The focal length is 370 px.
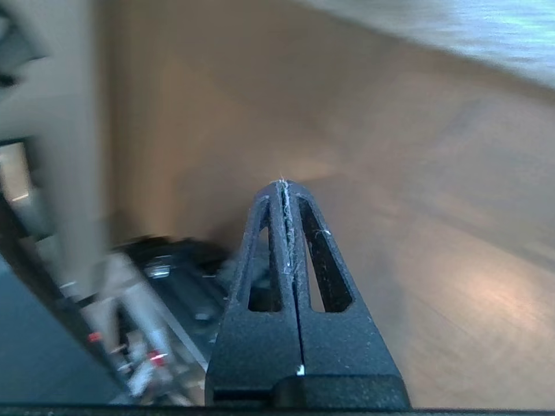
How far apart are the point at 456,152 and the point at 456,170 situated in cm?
1.9

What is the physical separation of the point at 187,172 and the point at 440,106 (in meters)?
0.503

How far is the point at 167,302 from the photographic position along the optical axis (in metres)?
0.483

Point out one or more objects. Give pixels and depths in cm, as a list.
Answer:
- rug (517, 40): 33.3 cm

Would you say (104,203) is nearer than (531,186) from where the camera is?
No

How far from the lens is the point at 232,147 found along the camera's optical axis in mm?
641

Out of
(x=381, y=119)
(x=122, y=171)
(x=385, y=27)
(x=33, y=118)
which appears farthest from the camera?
(x=122, y=171)

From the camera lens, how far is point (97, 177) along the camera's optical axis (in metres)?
0.978

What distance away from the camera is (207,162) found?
70.1 centimetres

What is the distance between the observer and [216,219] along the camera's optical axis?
28.77 inches

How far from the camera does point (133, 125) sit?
2.797ft

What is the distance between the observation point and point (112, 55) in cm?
82.7

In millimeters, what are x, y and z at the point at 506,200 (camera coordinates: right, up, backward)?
(224, 7, -380)

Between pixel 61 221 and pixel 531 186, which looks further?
pixel 61 221

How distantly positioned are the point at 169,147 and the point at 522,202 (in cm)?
62.7

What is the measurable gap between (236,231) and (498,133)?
1.495ft

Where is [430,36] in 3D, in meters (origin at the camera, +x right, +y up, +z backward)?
(0.150, 0.169, -0.377)

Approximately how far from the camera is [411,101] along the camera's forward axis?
0.417 m
